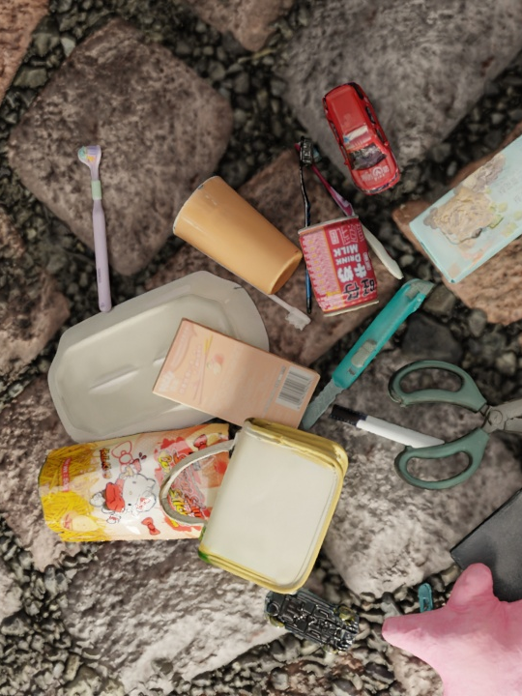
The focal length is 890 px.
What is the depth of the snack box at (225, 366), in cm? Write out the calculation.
Opposite edges: (166, 356), (304, 412)
Real size ≈ 15.8 cm
Size in the image = √((304 − 166)² + (412 − 356)²) = 149 px
Distance from the camera = focal length × real size ÷ size in the image = 890 × 15.8 ÷ 149 = 94.4 cm
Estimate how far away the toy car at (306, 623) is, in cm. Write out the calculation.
Opposite edges: (266, 597), (355, 637)
Real size ≈ 10.5 cm
Size in the image = √((355 − 266)² + (637 − 597)²) = 98 px
Distance from the camera = focal length × real size ÷ size in the image = 890 × 10.5 ÷ 98 = 95.4 cm
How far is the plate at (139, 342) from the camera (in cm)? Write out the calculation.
Opposite edges: (55, 408), (262, 319)
Real size ≈ 24.9 cm
Size in the image = √((262 − 55)² + (408 − 319)²) = 225 px
Distance from the camera = focal length × real size ÷ size in the image = 890 × 24.9 ÷ 225 = 98.5 cm
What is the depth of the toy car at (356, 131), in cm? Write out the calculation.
Opposite edges: (338, 86), (383, 191)
Real size ≈ 12.0 cm
Size in the image = √((383 − 338)² + (191 − 86)²) = 114 px
Distance from the camera = focal length × real size ÷ size in the image = 890 × 12.0 ÷ 114 = 93.7 cm
